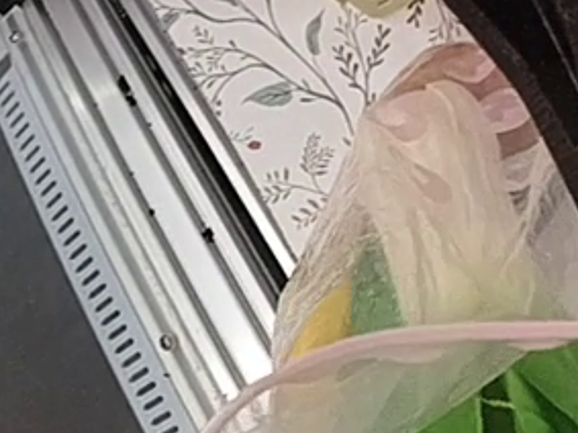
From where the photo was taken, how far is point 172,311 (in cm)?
44.6

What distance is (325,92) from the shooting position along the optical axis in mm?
409

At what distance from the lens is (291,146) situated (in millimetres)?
416

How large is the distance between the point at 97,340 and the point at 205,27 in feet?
0.748

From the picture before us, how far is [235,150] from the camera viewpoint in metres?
0.432

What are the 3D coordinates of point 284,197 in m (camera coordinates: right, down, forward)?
(-0.003, -0.012, 0.418)

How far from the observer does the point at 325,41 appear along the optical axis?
1.345 ft

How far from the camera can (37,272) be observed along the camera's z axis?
497 millimetres

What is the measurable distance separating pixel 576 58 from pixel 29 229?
0.466 meters

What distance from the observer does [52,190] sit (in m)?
0.494

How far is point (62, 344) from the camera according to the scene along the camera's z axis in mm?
485

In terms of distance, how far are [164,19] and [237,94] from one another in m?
0.082

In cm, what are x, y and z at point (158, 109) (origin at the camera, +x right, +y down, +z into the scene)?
(-8.7, -7.2, 45.8)

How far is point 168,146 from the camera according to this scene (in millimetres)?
453

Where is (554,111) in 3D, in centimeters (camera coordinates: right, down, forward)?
(4.9, -1.8, 12.1)
